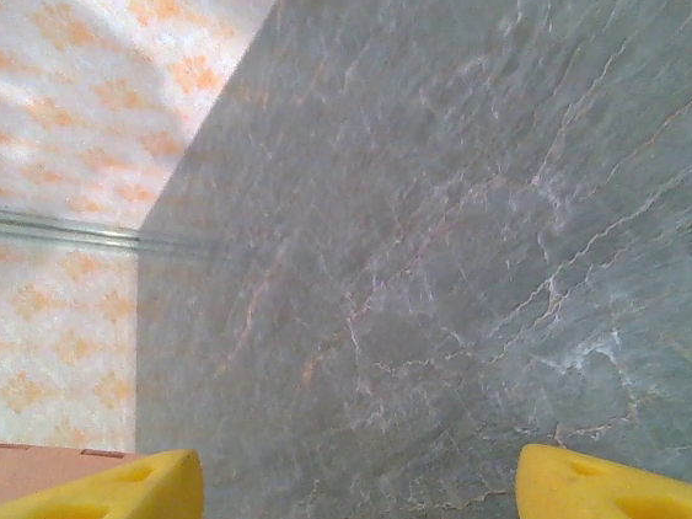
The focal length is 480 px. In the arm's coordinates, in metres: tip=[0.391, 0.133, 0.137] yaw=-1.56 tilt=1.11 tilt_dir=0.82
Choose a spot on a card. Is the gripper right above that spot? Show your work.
Card: pixel (19, 464)
Spot straight below the gripper: (649, 435)
Error right in the image ≈ -0.179 m
Error up in the image ≈ -0.016 m
Image right, in the arm's axes = (cos(yaw), sin(yaw)) = (cos(-1.56), sin(-1.56)) = (0.011, -1.000)
Image up, in the arm's axes = (-sin(yaw), cos(yaw)) = (1.000, 0.011)
Move = error right × image right + error up × image up = -0.179 × (0.011, -1.000) + (-0.016) × (1.000, 0.011) = (-0.018, 0.179) m
Goal = tip + move = (0.391, 0.133) + (-0.018, 0.179) = (0.373, 0.312) m
Distance to move = √((-0.018)² + 0.179²) = 0.180 m
Lined up (within 0.02 m)? 0.180 ≥ 0.02, so no
